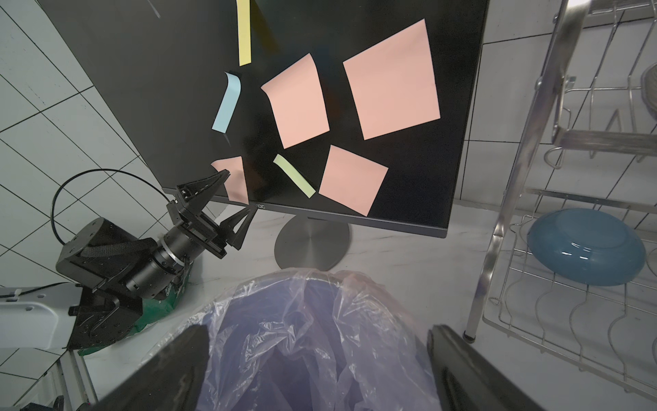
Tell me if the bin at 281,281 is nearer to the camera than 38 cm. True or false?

True.

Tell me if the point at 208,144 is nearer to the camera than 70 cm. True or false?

True.

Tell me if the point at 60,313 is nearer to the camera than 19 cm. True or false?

False.

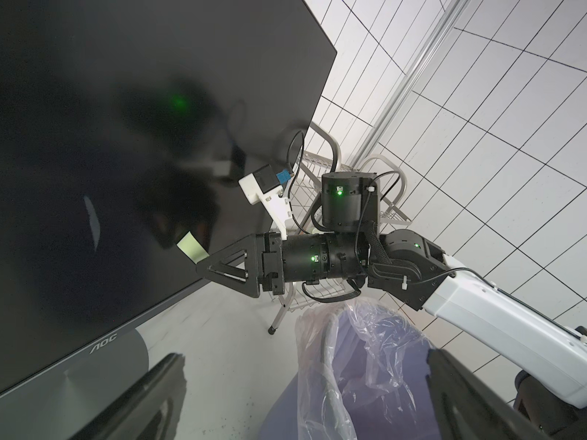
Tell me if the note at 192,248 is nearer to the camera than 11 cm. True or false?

False.

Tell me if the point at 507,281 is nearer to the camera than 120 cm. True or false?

True.

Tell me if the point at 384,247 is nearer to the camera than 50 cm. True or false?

True.

